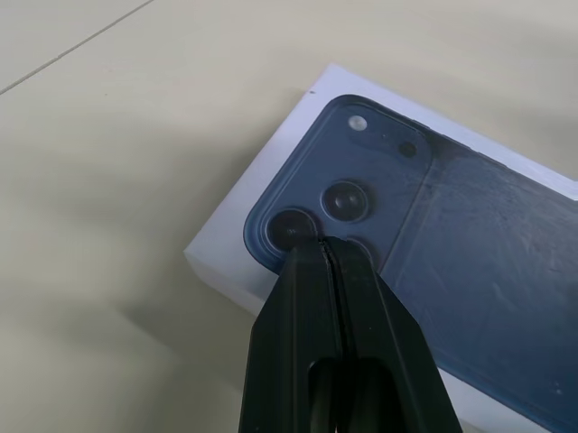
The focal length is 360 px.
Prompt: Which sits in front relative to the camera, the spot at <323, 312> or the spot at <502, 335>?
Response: spot at <323, 312>

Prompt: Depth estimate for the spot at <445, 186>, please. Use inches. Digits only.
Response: 5

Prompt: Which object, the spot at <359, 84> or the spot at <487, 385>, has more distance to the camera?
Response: spot at <359, 84>

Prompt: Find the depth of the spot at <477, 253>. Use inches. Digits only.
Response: 4

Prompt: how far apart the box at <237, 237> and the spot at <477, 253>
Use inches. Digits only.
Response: 3

